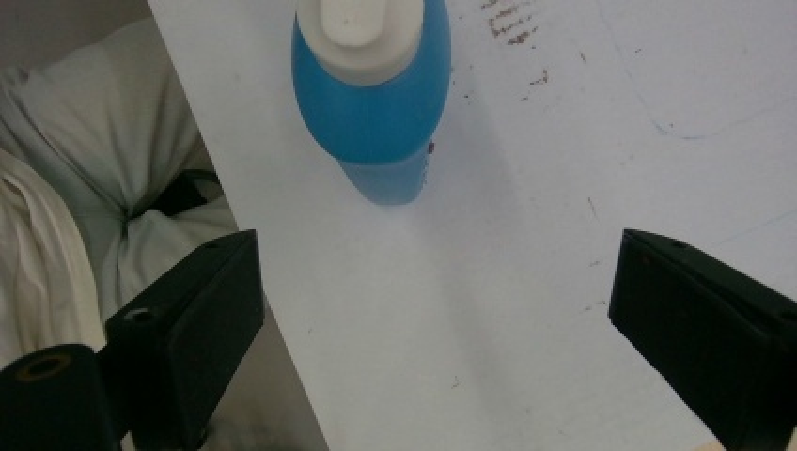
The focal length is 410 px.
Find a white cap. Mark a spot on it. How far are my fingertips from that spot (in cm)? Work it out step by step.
Where the fingertips would meet: pixel (430, 248), depth ≈ 11.2 cm
White cap: pixel (361, 32), depth ≈ 9.5 cm
Ahead = object depth − fingertip depth = 9.5 − 11.2 = -1.7 cm
Right of the fingertips ≈ -1.7 cm
Down from the fingertips ≈ -5.2 cm
Distance = √(ahead² + right² + down²) = √((-1.7)² + (-1.7)² + (-5.2)²) = 5.7 cm
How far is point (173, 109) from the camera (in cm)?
45.8
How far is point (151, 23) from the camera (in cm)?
44.7
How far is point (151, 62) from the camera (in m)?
0.435
